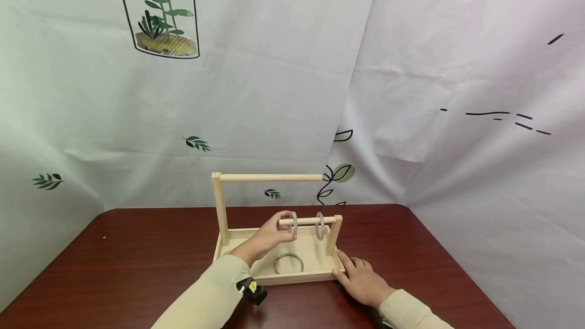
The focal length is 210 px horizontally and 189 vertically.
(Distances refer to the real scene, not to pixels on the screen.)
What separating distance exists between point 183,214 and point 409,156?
2.307ft

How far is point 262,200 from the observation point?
2.259ft

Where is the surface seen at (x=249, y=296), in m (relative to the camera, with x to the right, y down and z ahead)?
(-0.086, 0.262, 0.377)

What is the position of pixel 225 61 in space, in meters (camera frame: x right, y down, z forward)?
(-0.147, -0.236, 0.431)

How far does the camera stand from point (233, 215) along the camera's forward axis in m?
0.743

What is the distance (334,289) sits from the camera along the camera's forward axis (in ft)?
1.544

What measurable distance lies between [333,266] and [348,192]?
27.4 cm

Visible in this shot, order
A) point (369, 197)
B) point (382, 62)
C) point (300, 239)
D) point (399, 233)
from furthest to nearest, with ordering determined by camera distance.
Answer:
point (369, 197) > point (399, 233) > point (300, 239) > point (382, 62)

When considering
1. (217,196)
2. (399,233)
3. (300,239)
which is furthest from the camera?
(399,233)

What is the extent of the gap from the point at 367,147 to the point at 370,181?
14.1 cm

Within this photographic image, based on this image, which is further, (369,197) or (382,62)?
(369,197)

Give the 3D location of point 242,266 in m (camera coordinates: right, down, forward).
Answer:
(-0.096, 0.198, 0.370)

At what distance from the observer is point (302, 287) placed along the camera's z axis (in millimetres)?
475

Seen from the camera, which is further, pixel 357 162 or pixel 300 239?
pixel 357 162

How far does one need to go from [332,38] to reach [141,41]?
364 millimetres

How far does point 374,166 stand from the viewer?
678 millimetres

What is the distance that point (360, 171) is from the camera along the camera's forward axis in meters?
0.687

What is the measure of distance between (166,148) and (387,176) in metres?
0.653

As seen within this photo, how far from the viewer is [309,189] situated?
0.695 metres

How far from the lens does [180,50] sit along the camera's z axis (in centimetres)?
40.4

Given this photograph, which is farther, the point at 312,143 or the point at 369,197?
the point at 369,197

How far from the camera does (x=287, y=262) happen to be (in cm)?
52.5

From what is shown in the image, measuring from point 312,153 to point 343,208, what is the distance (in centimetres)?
28.6
